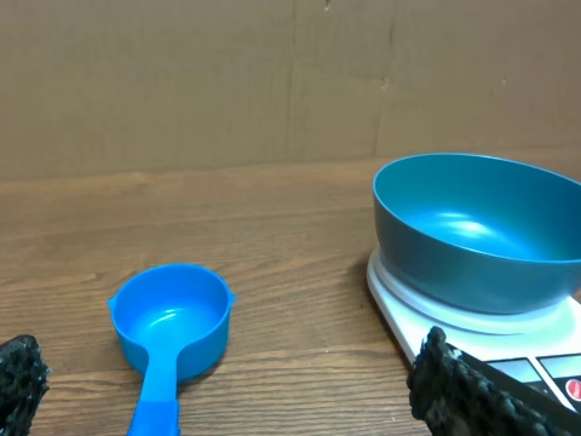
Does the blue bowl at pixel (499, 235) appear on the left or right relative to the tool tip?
right
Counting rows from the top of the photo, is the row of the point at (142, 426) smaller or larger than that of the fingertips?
larger
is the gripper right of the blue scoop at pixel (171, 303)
yep
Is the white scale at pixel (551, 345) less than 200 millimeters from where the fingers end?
nope
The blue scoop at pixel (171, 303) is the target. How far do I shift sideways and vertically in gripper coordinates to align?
left by 54 millimeters, down by 138 millimeters
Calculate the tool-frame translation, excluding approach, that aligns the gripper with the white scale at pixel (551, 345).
right by 227 millimeters, down by 132 millimeters
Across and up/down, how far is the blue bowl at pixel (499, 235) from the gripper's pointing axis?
right by 240 millimeters, down by 98 millimeters
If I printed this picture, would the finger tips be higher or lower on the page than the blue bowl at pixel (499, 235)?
lower
